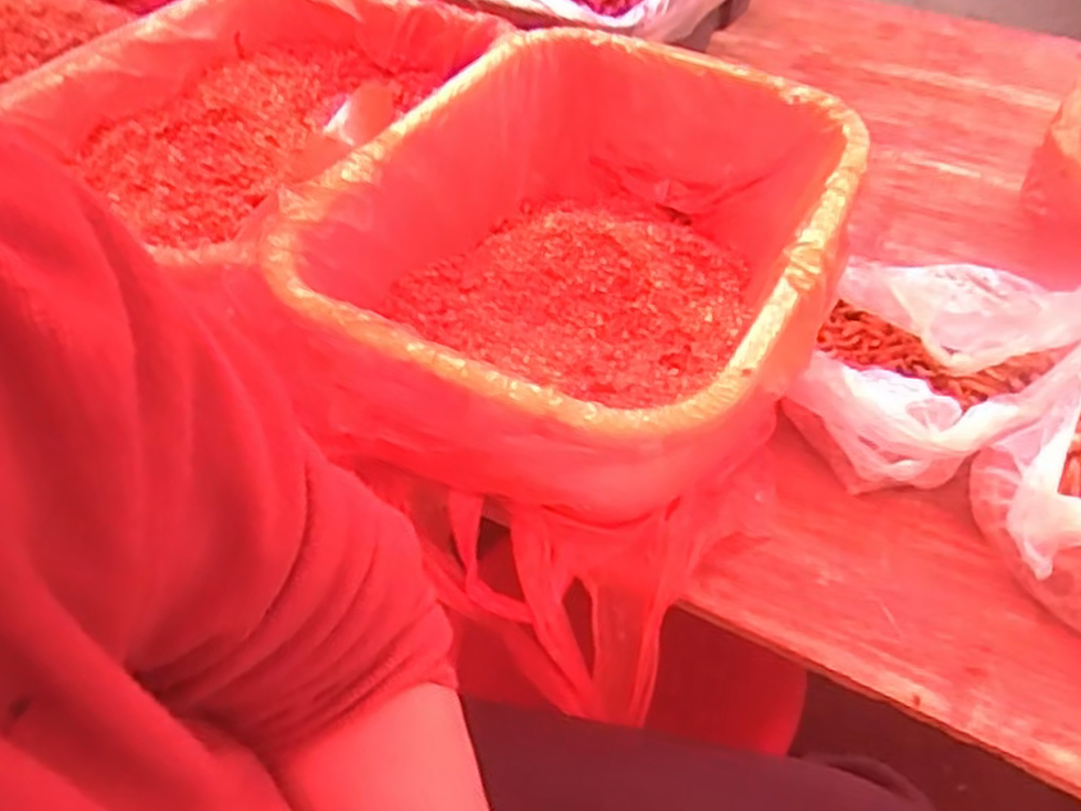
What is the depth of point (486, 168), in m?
0.55
